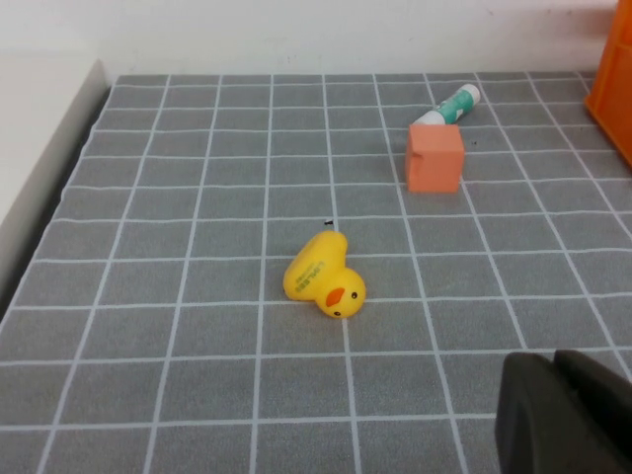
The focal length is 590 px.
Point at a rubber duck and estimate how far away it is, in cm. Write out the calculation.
Pixel: (317, 276)
Endpoints: (296, 257), (364, 287)
Size in the image = sqrt((364 - 296)^2 + (287 - 257)^2) = 74 px
Actual size: about 4.3 cm
Depth = focal length * actual size / size in the image = 590 * 4.3 / 74 = 34.3 cm
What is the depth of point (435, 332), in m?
0.342
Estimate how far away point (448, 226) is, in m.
0.414
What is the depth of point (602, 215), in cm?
42.5
